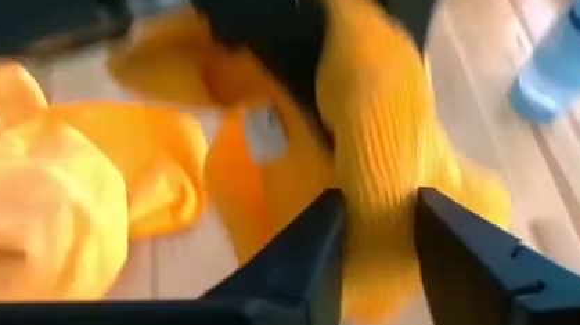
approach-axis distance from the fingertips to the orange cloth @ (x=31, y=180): 7.9 in.
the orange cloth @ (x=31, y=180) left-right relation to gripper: Left.
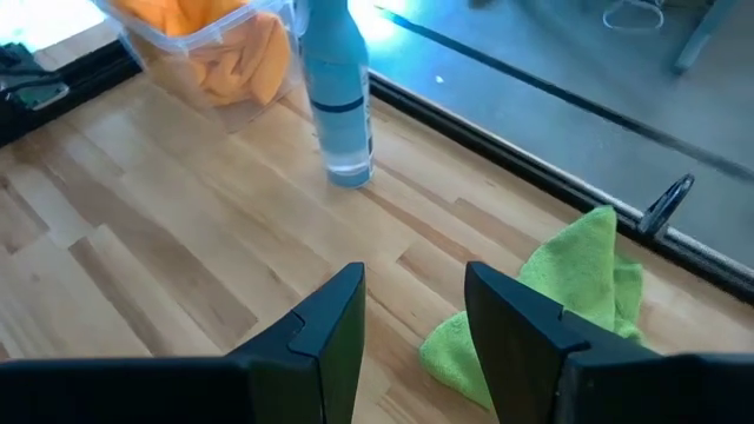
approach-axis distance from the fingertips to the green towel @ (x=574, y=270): 8.9 in.
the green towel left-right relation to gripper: Right.
